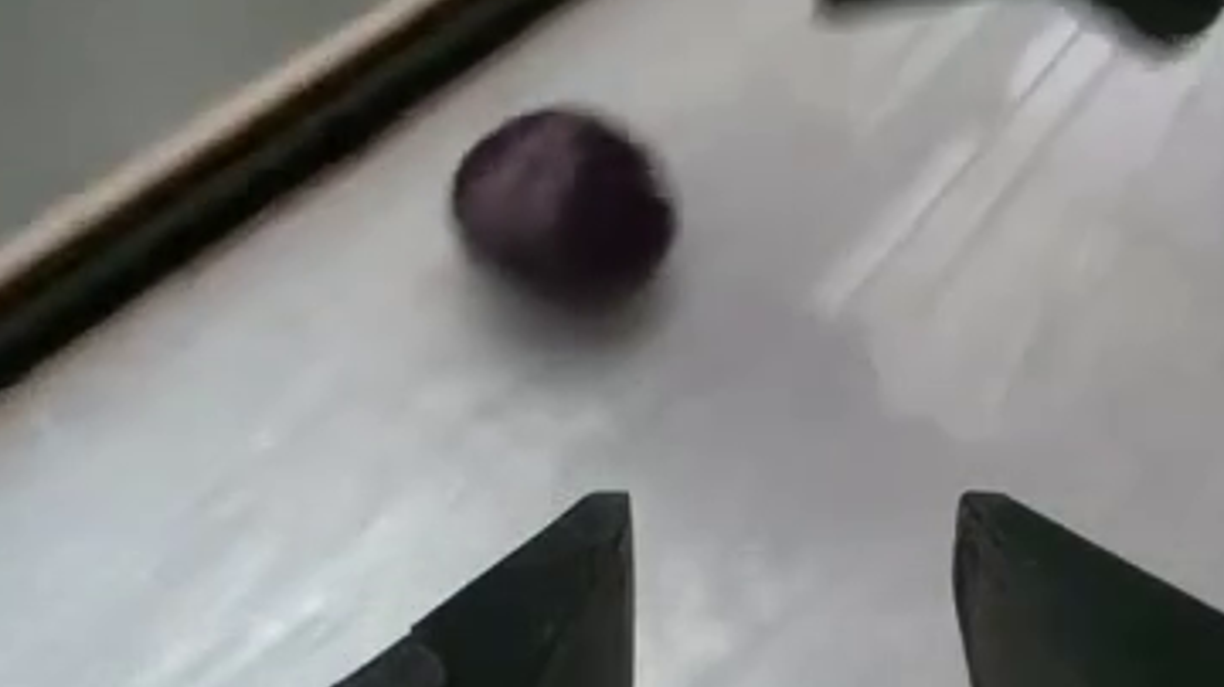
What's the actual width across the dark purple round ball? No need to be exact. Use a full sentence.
Measured across, the dark purple round ball comes to 64 mm.
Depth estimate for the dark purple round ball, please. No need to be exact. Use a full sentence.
The dark purple round ball appears at a camera distance of 317 mm.
